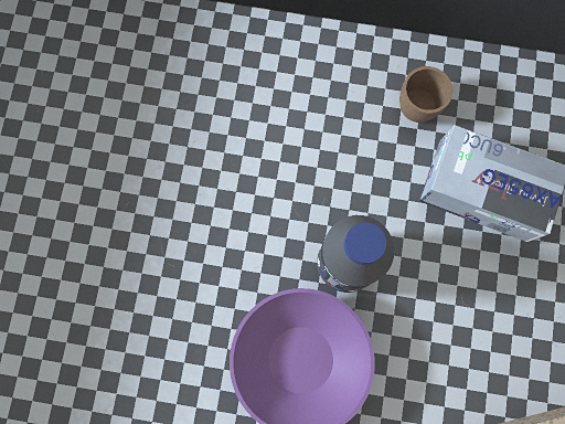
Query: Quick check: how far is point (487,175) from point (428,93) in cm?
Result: 11.3
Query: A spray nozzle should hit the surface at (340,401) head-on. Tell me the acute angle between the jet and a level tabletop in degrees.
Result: 46
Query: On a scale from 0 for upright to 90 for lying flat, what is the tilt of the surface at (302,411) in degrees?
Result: 48
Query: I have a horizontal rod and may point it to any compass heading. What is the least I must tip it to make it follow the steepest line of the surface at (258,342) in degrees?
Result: 41
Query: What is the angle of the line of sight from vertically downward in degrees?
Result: 11
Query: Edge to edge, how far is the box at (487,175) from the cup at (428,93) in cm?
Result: 1.9
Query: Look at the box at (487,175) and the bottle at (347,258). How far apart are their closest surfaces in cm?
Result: 6.3
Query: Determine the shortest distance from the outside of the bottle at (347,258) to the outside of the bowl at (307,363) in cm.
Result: 0.9
